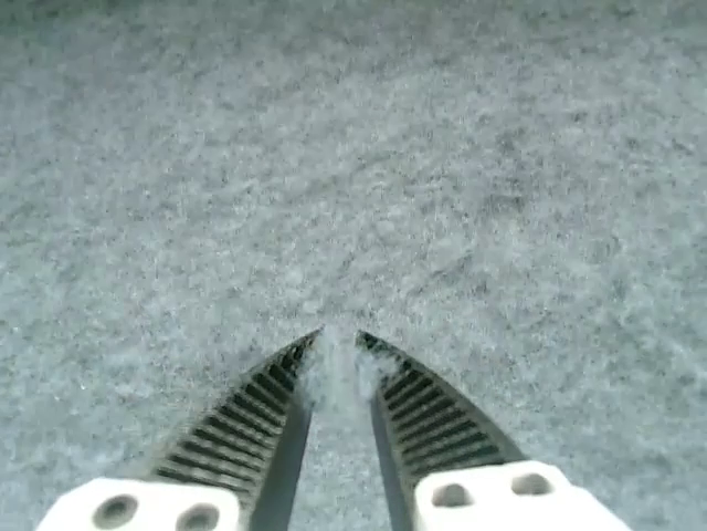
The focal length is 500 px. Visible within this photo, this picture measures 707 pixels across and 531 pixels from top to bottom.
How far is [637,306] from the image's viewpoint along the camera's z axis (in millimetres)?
180

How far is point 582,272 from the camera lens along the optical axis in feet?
0.613

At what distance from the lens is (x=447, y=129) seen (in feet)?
0.719

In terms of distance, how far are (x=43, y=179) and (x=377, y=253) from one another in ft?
0.510

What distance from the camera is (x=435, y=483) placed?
0.077 m

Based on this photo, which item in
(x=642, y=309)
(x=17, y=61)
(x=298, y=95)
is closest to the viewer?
(x=642, y=309)

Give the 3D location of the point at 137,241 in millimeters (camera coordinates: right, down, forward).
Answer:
(-90, -9, 208)

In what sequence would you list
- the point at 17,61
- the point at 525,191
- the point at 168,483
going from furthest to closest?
the point at 17,61 → the point at 525,191 → the point at 168,483

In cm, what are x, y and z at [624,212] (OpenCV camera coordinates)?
(10.6, -2.0, 19.6)

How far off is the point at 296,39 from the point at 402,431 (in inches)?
8.43

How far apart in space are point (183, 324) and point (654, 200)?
7.45 inches

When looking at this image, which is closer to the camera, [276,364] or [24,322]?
[276,364]

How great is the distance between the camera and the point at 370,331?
18.3cm

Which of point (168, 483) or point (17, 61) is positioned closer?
point (168, 483)

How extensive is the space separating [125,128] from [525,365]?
0.664 feet

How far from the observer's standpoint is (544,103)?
0.221 meters

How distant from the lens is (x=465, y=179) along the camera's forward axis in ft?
0.681

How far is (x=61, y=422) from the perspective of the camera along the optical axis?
179 mm

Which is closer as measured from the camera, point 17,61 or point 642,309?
point 642,309

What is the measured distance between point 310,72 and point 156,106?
75 mm

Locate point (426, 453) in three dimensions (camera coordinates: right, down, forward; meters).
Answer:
(0.013, 0.034, 0.090)

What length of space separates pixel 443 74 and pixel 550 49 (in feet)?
0.170

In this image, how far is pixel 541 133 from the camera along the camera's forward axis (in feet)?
0.703
